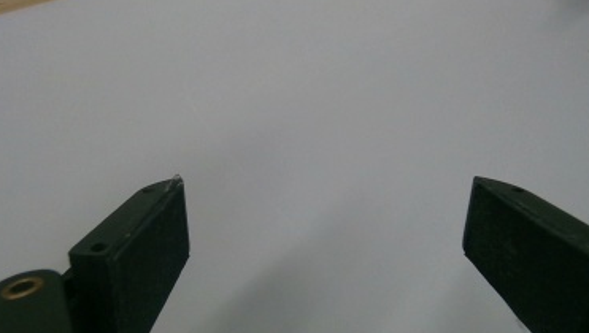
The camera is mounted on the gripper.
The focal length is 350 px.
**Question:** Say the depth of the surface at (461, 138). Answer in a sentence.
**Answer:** The photo places the surface at (461, 138) at a depth of 20.5 cm.

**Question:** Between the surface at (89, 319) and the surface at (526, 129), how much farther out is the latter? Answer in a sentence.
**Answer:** Subtracting the depth of the surface at (89, 319) from that of the surface at (526, 129) gives 14.6 cm.

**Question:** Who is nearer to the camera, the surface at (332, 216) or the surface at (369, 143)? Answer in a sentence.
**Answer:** Of the surface at (332, 216) and the surface at (369, 143), the shallower in depth is the surface at (332, 216).

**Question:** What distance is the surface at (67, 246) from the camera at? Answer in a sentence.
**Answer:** The estimated depth of the surface at (67, 246) from the camera is 15.1 cm.

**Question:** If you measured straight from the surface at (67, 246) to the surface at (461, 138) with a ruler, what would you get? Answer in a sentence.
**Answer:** The distance separating the surface at (67, 246) and the surface at (461, 138) is roughly 21.4 cm.

